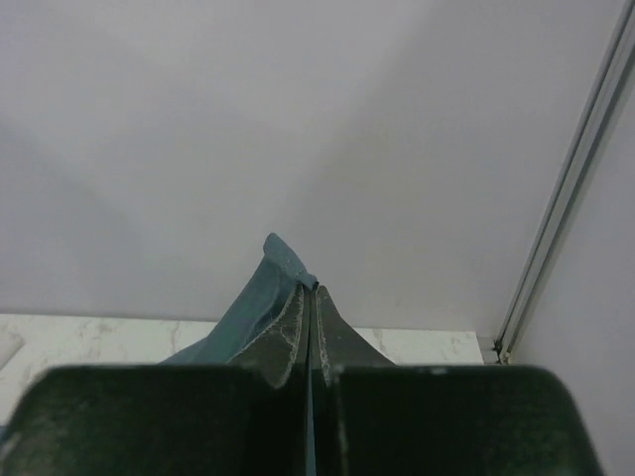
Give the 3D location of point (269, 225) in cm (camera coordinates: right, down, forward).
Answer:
(-7.9, -2.3, 66.4)

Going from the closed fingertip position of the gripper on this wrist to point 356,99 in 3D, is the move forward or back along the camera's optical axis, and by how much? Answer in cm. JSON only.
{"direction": "forward", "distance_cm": 37.2}

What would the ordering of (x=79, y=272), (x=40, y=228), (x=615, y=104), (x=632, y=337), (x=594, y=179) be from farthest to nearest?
1. (x=79, y=272)
2. (x=40, y=228)
3. (x=594, y=179)
4. (x=615, y=104)
5. (x=632, y=337)

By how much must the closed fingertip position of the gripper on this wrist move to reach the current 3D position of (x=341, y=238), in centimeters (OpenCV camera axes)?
(4.6, -2.1, 51.7)

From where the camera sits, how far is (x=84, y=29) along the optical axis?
49.7cm

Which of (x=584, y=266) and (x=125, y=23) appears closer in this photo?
(x=125, y=23)

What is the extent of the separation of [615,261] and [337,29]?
44.7 centimetres

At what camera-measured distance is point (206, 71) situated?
0.517 meters

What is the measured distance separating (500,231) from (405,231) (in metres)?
0.153

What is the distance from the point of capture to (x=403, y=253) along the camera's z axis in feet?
2.211

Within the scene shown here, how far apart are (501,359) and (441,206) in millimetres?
361

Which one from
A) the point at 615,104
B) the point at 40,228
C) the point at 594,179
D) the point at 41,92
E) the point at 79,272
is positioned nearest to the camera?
the point at 615,104

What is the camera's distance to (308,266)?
2.336 ft

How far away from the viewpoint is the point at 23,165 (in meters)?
0.635

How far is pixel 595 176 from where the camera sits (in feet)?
1.706

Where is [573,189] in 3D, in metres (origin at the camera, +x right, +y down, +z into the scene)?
(0.374, -0.071, 0.557)

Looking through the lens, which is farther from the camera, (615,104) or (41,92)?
(41,92)

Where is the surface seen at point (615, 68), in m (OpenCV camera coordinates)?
(0.360, -0.204, 0.461)

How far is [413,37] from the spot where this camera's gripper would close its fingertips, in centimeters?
43.3

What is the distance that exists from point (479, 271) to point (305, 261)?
310 mm

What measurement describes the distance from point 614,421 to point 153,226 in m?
0.733

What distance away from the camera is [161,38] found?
495 millimetres

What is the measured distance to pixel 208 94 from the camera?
536mm

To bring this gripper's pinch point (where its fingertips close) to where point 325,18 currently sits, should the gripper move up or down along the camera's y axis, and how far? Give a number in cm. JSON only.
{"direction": "up", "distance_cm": 28.7}

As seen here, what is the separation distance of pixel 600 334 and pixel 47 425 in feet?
2.038

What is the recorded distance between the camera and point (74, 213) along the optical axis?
0.687 metres
